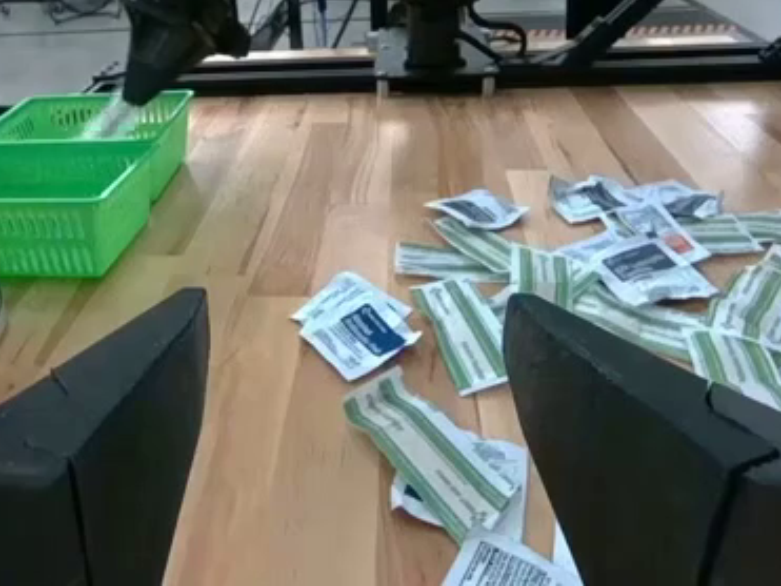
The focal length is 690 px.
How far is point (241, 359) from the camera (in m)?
0.360
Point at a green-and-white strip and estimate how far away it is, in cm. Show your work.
Pixel: (413, 431)
Edges: (362, 388), (495, 521)
Span in pixels = √((495 - 362)² + (521 - 388)²) = 188 px
Real span ≈ 8.5 cm
Depth = focal length · real span / span in pixels = 690 · 8.5 / 188 = 31.2 cm
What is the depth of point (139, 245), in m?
0.476
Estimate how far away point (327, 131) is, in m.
0.654
